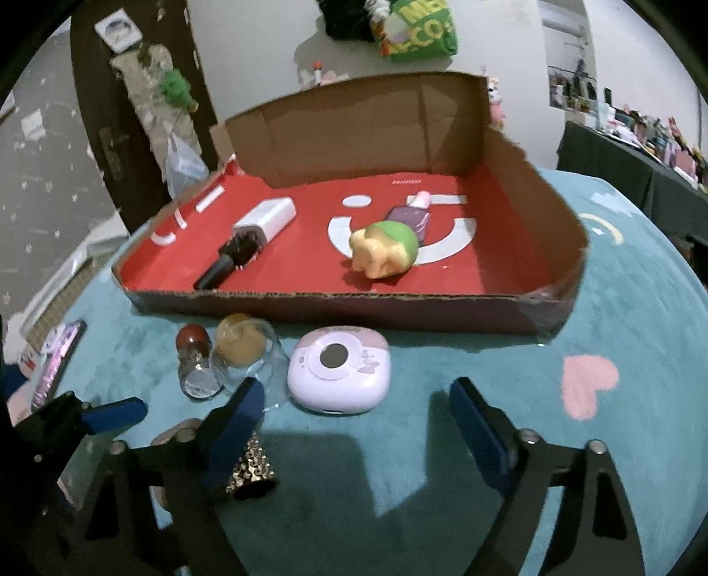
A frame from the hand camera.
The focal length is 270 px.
Prompt: Could you check if the point at 492,284 is closer to the camera than 30 cm? Reply YES or NO.
Response: YES

Prompt: Judging from the image, how far is the point at 365,79 from the point at 477,135 in centimetres?
Response: 14.9

Prompt: Report the depth value at the point at 346,480. I need it in centimetres.
Response: 10.3

Prompt: Depth of the point at 473,490 from the viewer in centimetres?
Response: 8.8

Prompt: Guess how far the point at 477,135 is from the lens. I need it in centimetres.
Response: 25.3

Prompt: Report the point-to-point distance between the point at 314,518 and the point at 280,425. I need it in centimetres.
Response: 5.2

Prompt: Does the point at 280,425 appear closer to the camera than the point at 365,79 in this picture? Reply YES or NO.
Response: YES

Prompt: Depth of the point at 314,518 from the viewer in centimetres?
Response: 9.1

